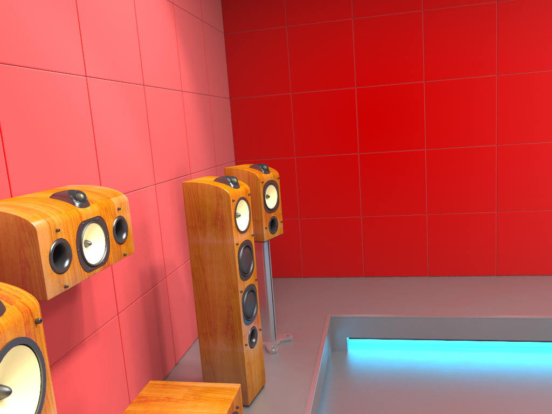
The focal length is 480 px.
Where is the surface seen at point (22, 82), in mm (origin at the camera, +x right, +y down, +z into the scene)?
(-822, -404, 1553)

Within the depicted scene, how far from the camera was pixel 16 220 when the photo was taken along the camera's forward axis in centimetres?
126

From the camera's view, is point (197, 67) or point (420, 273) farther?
point (420, 273)

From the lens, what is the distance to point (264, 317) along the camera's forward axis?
2762mm

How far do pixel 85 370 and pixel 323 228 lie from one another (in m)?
2.37

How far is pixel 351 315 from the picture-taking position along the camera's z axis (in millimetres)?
3127

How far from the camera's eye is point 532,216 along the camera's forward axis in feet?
11.6

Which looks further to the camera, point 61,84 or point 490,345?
point 490,345

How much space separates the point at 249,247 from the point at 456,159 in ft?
6.89

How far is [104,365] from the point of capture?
1.95 meters

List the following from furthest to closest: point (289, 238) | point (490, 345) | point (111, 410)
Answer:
point (289, 238), point (490, 345), point (111, 410)

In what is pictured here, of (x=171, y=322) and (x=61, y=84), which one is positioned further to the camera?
(x=171, y=322)

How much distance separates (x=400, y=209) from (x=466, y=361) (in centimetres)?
124

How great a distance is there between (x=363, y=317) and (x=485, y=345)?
82cm

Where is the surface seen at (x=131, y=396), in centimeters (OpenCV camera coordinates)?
(-65, 85, 215)

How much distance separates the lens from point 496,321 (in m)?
2.94

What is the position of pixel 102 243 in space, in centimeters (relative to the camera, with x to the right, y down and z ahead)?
(-57, 12, 156)

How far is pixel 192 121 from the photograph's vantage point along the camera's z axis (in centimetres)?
302

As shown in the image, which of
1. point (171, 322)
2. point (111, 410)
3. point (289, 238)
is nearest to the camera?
point (111, 410)

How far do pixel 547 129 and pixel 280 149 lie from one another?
6.43 ft

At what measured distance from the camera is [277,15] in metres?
3.65

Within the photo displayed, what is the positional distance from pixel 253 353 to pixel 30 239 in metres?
1.25

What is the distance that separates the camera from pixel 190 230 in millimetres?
2115
